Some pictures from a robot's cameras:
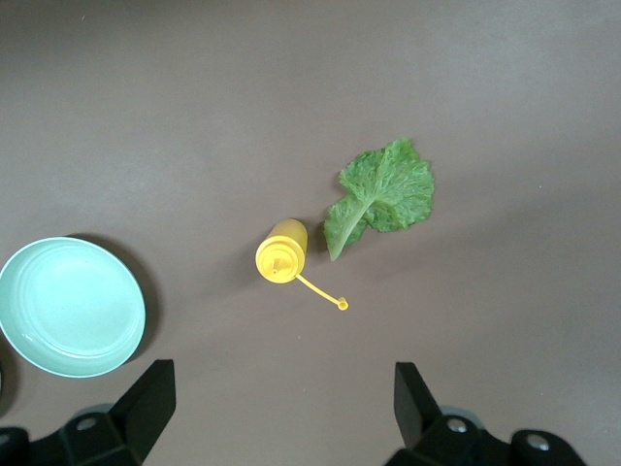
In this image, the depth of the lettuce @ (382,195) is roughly 470 millimeters.
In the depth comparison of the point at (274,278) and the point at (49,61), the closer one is the point at (274,278).
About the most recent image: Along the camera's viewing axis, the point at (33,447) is 104 millimeters out.
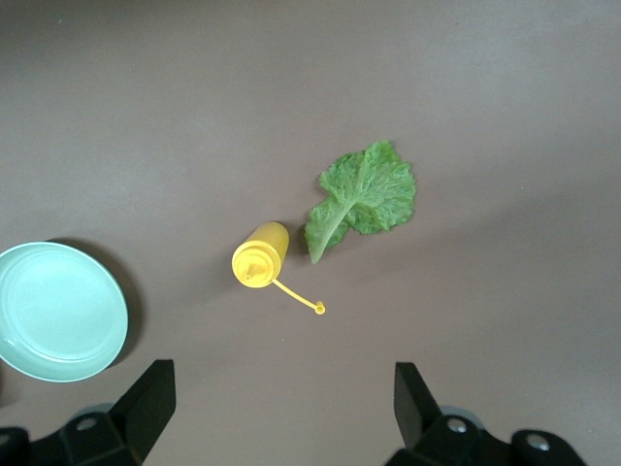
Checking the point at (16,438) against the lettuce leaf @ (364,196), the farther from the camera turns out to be the lettuce leaf @ (364,196).
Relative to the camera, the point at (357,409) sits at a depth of 550 millimeters.
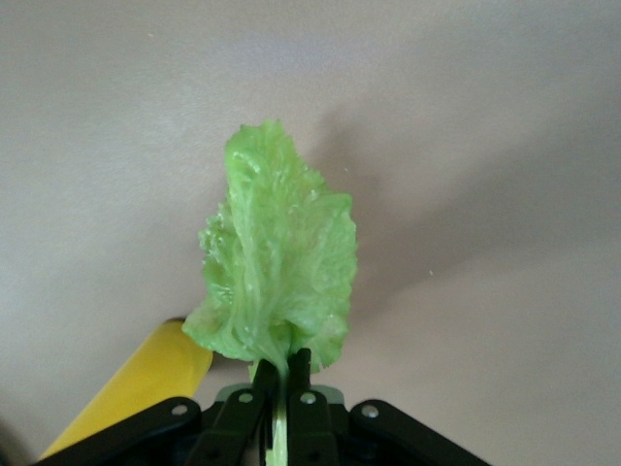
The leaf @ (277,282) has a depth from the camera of 137 millimeters.
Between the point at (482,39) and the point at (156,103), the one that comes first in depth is the point at (482,39).
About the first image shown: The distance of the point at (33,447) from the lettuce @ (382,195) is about 416 millimeters.
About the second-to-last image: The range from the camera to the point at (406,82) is 463 millimeters.
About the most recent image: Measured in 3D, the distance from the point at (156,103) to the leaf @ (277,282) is 136 millimeters.
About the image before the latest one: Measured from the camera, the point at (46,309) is 512 millimeters away.
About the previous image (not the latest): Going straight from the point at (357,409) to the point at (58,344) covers 436 millimeters.
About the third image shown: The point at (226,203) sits 149 millimeters from the camera.
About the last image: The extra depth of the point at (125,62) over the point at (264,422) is 80 millimeters.
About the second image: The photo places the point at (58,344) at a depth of 522 millimeters.
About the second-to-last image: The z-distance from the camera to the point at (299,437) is 559 millimeters.
